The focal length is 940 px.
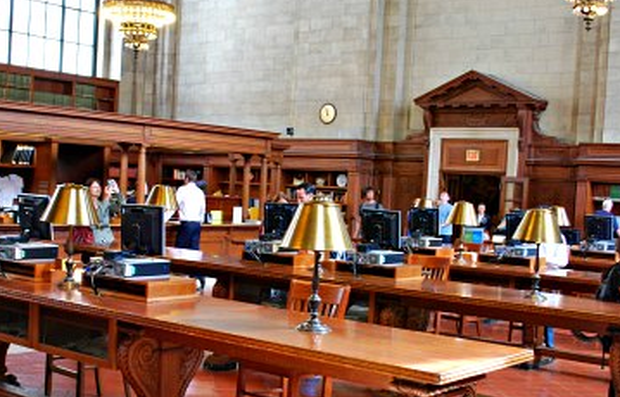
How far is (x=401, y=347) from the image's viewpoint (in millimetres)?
3790

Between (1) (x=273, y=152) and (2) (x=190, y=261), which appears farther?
(1) (x=273, y=152)

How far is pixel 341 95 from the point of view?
648 inches

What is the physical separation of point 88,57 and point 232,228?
6054 mm

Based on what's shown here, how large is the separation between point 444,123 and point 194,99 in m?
5.52

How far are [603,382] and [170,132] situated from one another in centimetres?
796

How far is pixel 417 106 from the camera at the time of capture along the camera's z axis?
16089 millimetres

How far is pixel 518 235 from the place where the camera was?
627 centimetres

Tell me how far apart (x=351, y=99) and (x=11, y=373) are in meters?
10.8

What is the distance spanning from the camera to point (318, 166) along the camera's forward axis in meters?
16.4

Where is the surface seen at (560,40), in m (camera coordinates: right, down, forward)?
(3.78, -2.38, 14.66)

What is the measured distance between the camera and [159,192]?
29.7 ft

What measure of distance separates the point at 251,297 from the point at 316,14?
10381 mm

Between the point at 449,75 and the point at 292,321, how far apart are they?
1197cm

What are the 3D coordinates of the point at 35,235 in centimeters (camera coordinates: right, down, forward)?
(-192, 26, 646)

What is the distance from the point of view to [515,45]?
49.5 feet

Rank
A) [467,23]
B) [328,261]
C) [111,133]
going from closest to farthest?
1. [328,261]
2. [111,133]
3. [467,23]

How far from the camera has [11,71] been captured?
16.3 metres

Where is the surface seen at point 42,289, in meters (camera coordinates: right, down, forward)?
(-1.43, 0.48, 4.91)

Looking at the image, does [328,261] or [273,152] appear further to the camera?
[273,152]

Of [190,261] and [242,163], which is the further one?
[242,163]

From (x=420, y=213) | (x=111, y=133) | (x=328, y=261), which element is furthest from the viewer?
(x=111, y=133)

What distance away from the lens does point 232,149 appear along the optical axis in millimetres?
15030
